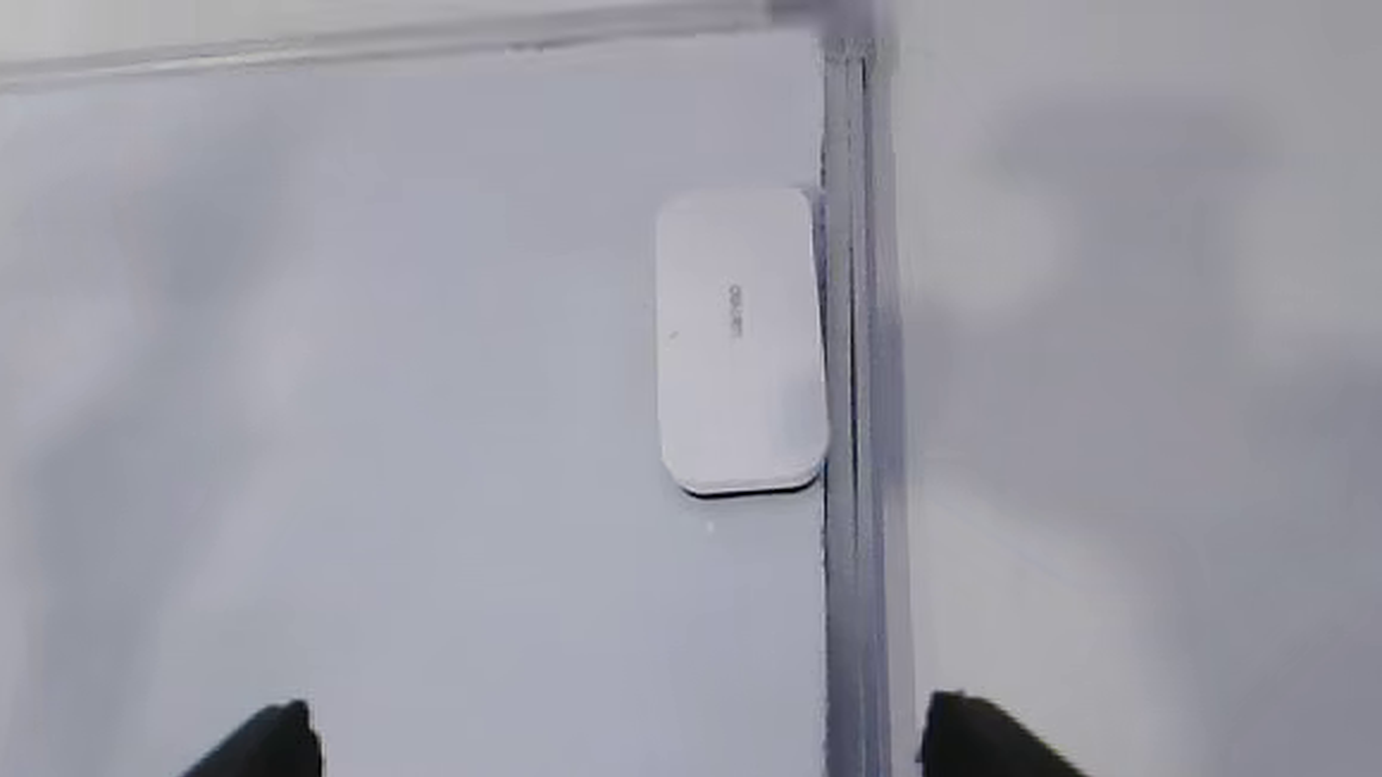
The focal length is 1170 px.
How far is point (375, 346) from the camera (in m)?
0.50
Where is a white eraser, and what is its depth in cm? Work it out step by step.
Pixel: (739, 296)
Edge pixels: (659, 346), (820, 336)
Apparent span = sqrt((820 - 659)^2 + (346 - 336)^2) = 161 px
Real span: about 6.1 cm
Distance from the camera = focal length * real span / apparent span = 1170 * 6.1 / 161 = 44.3 cm
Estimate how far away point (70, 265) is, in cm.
54.8
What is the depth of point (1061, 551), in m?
0.42
